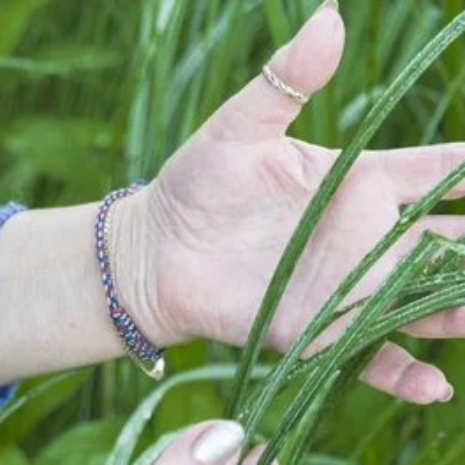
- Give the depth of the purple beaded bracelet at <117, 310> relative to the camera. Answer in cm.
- 70.6 cm
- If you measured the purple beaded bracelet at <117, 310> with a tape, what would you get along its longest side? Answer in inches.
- 2.7 in
